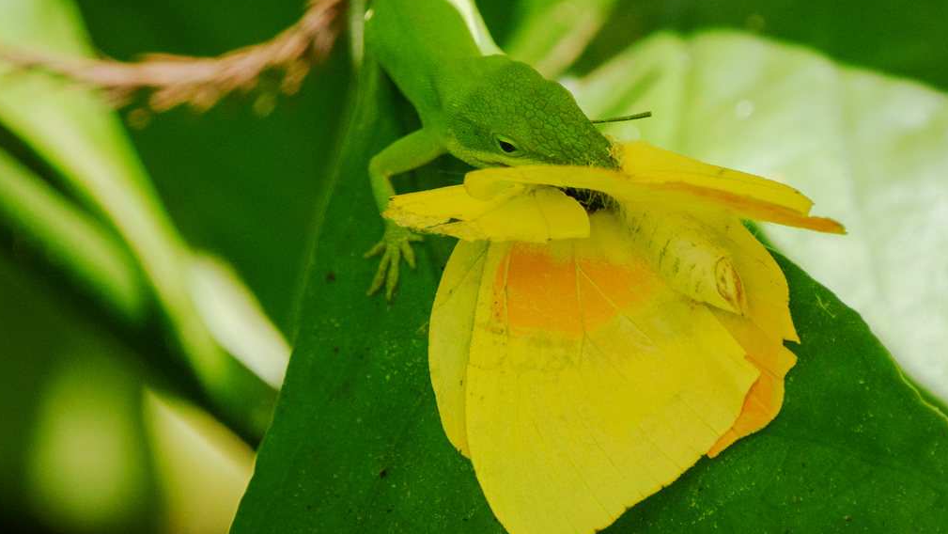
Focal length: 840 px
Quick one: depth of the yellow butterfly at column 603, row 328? Roughly 0.082 meters.
